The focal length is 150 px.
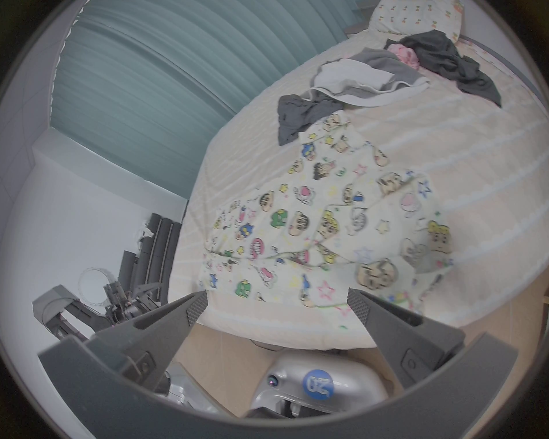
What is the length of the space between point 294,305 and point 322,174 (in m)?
0.265

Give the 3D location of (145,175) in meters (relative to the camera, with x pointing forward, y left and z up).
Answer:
(1.713, 1.904, 0.648)

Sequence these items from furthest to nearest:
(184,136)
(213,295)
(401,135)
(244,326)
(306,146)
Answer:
(184,136), (213,295), (306,146), (244,326), (401,135)

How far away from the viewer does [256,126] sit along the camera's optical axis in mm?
693

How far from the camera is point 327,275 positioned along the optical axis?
204 mm

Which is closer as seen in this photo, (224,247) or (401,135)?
(401,135)

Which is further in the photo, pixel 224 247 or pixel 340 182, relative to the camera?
pixel 224 247

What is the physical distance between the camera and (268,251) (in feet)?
1.083

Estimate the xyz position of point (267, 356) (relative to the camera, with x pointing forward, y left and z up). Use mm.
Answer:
(647, 39, -759)

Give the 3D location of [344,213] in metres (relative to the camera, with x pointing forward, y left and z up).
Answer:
(0.246, -0.122, 0.010)

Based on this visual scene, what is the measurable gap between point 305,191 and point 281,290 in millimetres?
211

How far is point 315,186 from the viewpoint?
0.312 meters

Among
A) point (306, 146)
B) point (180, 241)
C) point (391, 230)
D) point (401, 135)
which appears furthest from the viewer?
point (180, 241)

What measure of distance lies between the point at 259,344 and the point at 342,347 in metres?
0.762

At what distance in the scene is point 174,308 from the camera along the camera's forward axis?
59mm

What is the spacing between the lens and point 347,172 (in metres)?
0.268

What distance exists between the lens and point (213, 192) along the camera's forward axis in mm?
695

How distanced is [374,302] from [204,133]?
1902 millimetres

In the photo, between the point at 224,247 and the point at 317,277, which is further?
the point at 224,247

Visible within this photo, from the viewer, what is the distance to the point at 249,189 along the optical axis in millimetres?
485

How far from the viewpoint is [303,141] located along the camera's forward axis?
1.185ft

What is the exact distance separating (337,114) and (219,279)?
1.714ft
